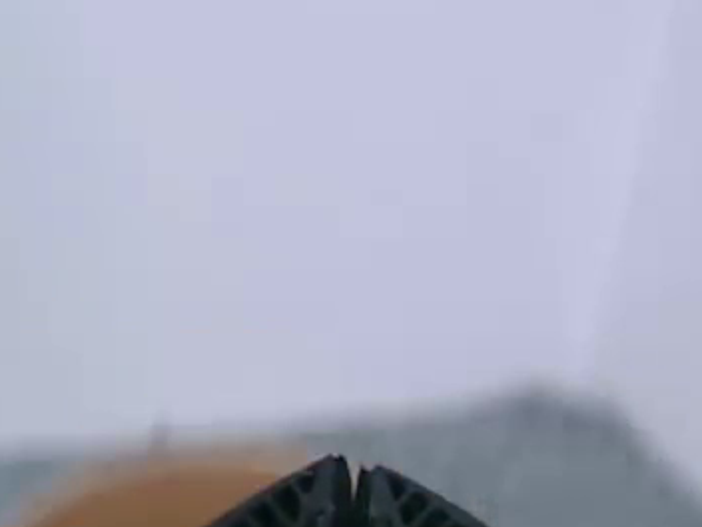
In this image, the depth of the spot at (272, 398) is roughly 55.3 centimeters.
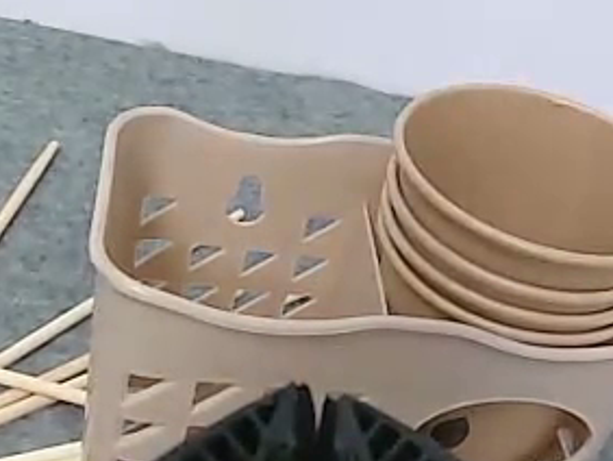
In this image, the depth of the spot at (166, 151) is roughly 26.6 centimeters.
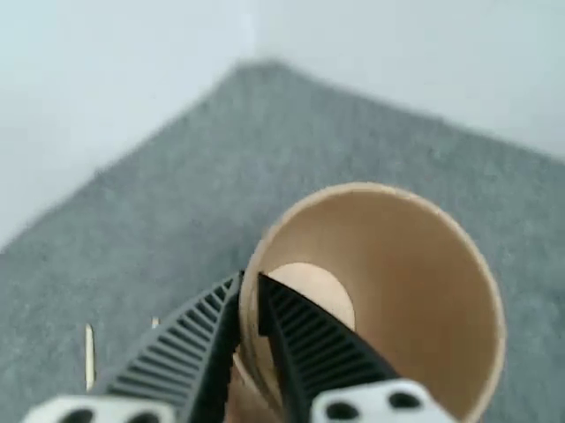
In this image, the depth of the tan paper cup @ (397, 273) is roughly 17.3 centimeters.
